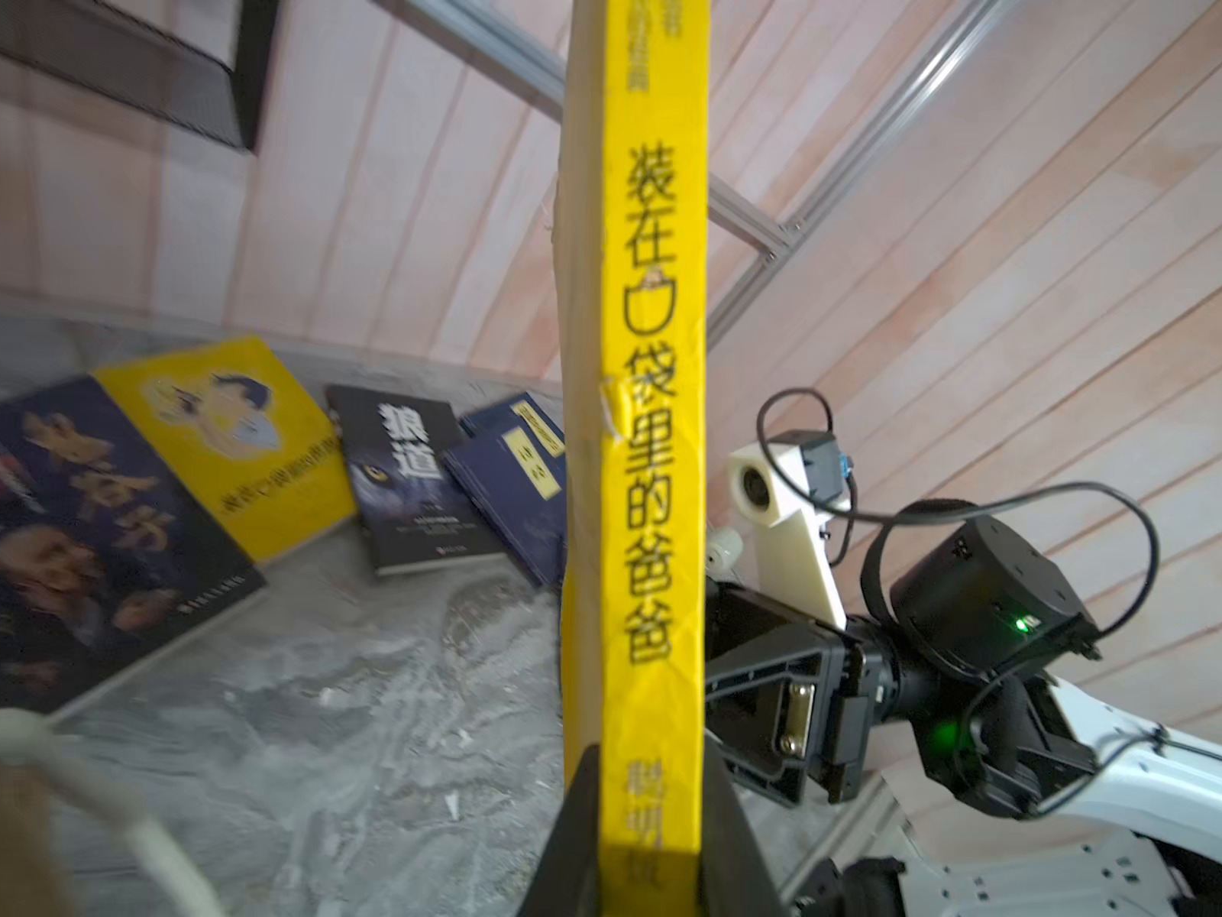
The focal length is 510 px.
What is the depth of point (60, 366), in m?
0.427
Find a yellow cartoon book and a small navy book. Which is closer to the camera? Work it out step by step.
Yellow cartoon book: at (225, 412), depth: about 46.9 cm
Small navy book: at (510, 466), depth: about 62.5 cm
Comparison: 46.9 < 62.5
Closer to the camera: yellow cartoon book
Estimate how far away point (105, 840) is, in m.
0.298
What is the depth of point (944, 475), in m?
0.746
